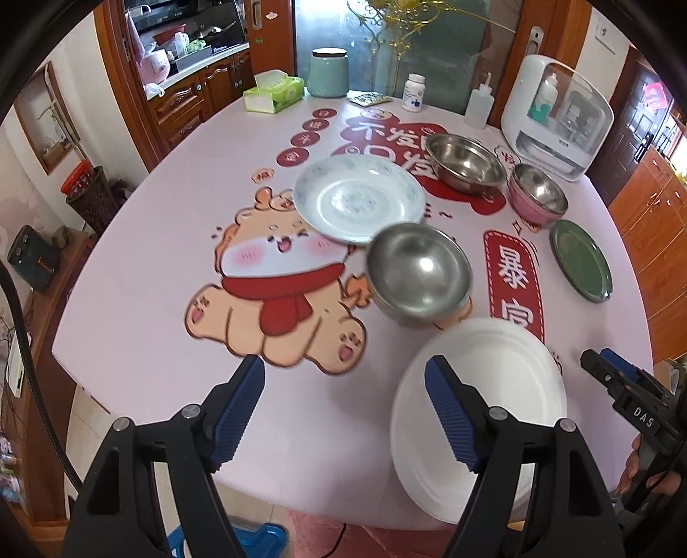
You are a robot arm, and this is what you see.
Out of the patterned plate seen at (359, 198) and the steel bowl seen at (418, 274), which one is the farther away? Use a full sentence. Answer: Between the steel bowl seen at (418, 274) and the patterned plate seen at (359, 198), the one that lies farther from the camera is the patterned plate.
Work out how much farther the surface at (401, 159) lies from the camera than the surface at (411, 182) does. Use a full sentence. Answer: The difference in camera distance, the surface at (401, 159) minus the surface at (411, 182), is 74 millimeters.
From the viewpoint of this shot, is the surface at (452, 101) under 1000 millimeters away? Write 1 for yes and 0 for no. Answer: 1
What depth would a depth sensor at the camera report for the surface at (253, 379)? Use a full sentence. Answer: The surface at (253, 379) has a depth from the camera of 101 millimeters.
